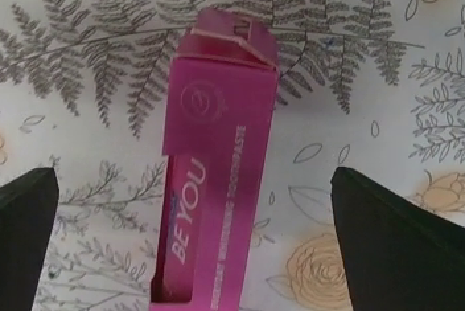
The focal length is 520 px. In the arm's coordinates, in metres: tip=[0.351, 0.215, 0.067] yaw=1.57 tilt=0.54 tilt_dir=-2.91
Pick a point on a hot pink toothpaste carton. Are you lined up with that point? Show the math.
Hot pink toothpaste carton: pixel (225, 77)
Where the gripper would land: (199, 155)
Gap right in the picture ≈ 0.008 m
Gap up in the picture ≈ 0.025 m
Picture right, in the arm's axes = (cos(yaw), sin(yaw)) = (cos(1.57), sin(1.57)) = (0.001, 1.000)
Picture up, in the arm's axes = (-sin(yaw), cos(yaw)) = (-1.000, 0.001)
Move = gap right × picture right + gap up × picture up = 0.008 × (0.001, 1.000) + 0.025 × (-1.000, 0.001) = (-0.025, 0.008) m
Target = tip + move = (0.351, 0.215) + (-0.025, 0.008) = (0.326, 0.223) m
Distance to move = √((-0.025)² + 0.008²) = 0.026 m
Lined up (within 0.02 m)? 0.026 ≥ 0.02, so no
